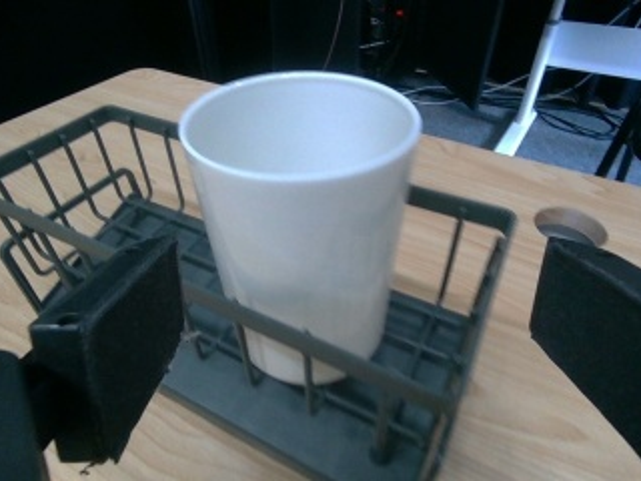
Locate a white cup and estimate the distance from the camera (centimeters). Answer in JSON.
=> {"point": [307, 205], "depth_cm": 11}
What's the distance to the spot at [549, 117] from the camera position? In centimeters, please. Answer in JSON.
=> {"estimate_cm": 173}
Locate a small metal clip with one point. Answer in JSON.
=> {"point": null}
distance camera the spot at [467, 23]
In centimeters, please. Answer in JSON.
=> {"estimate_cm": 149}
